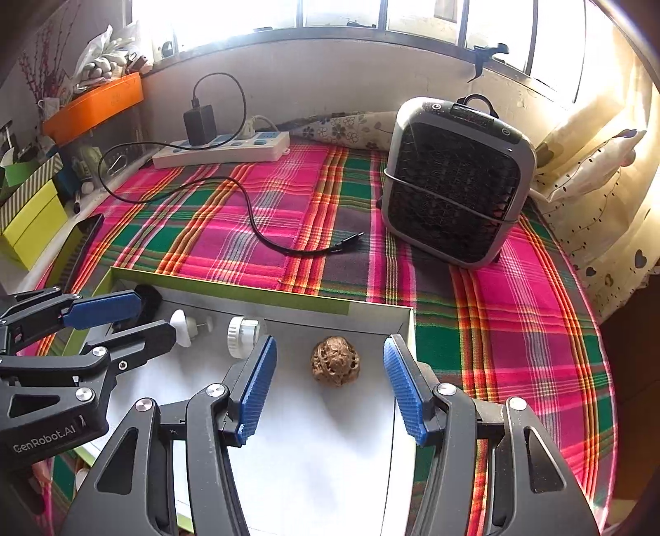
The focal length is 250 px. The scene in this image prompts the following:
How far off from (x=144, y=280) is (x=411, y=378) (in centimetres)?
19.5

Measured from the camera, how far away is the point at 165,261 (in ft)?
0.69

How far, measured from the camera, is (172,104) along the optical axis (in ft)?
1.24

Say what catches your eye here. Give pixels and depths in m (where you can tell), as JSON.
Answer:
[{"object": "grey fan heater", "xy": [453, 181], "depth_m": 0.162}, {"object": "small white capped jar", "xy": [243, 335], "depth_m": 0.139}, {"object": "white egg-shaped ball", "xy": [180, 326]}, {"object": "brown walnut", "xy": [334, 361], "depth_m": 0.129}]

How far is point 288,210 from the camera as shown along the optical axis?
0.851 ft

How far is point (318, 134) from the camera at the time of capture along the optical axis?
1.243 ft

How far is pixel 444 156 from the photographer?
15.4 centimetres

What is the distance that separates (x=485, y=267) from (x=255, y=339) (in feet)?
0.70

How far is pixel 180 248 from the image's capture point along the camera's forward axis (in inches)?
8.62

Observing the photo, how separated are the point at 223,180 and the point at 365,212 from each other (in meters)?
0.20

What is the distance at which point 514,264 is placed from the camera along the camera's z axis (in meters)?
0.22

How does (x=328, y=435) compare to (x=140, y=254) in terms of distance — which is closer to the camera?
(x=328, y=435)

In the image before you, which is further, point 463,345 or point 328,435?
point 463,345

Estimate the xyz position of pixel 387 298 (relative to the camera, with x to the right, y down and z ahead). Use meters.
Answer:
(0.045, 0.017, 0.190)

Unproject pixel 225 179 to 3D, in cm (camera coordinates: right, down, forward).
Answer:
(-13.8, -13.1, 30.7)

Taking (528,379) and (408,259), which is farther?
(408,259)

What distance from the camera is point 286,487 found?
10.4 cm

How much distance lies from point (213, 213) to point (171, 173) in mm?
190
